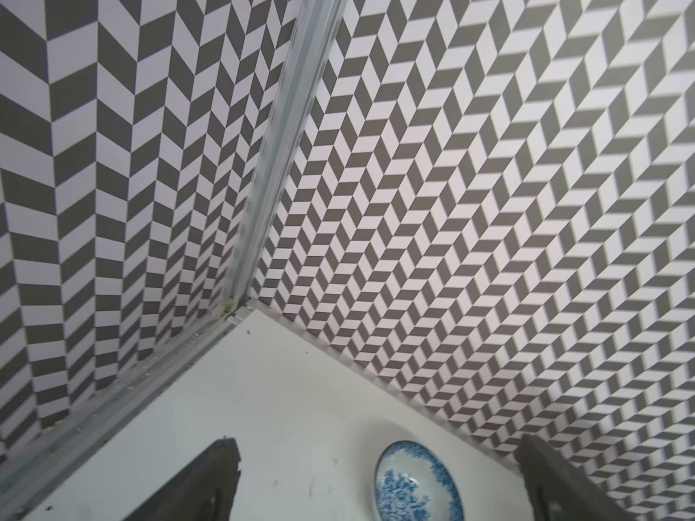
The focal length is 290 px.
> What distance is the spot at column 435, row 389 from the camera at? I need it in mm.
497
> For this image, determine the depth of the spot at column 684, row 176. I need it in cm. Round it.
29
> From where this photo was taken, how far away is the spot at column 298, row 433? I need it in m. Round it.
0.37
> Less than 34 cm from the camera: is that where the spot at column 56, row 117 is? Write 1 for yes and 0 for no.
1
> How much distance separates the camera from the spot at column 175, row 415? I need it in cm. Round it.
32
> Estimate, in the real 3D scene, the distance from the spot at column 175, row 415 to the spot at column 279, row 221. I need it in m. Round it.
0.27
